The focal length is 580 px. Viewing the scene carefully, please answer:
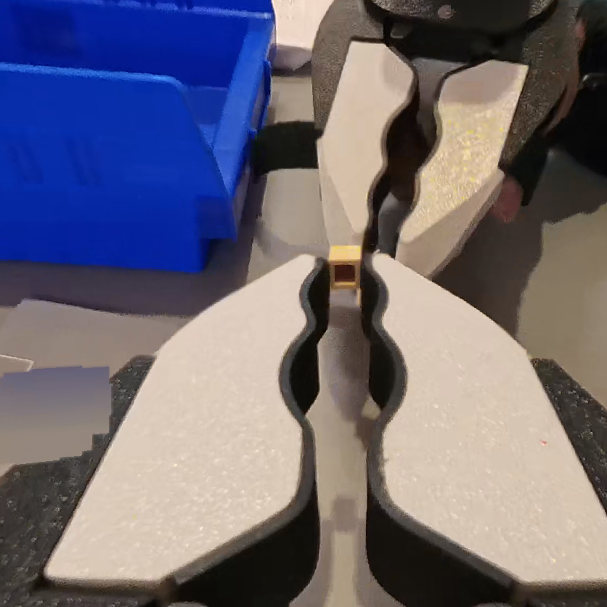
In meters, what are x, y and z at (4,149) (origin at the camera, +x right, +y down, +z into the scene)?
(-0.112, -0.059, 0.235)

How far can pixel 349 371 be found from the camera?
0.250m

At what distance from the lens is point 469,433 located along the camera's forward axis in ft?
0.260

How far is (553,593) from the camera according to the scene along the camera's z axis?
0.060 meters

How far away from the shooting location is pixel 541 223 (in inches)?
12.94

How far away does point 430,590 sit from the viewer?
0.068 meters

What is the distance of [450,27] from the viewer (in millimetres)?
203

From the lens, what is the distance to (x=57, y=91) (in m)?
0.212

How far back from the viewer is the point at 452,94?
0.198 meters

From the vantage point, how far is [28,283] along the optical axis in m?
0.281
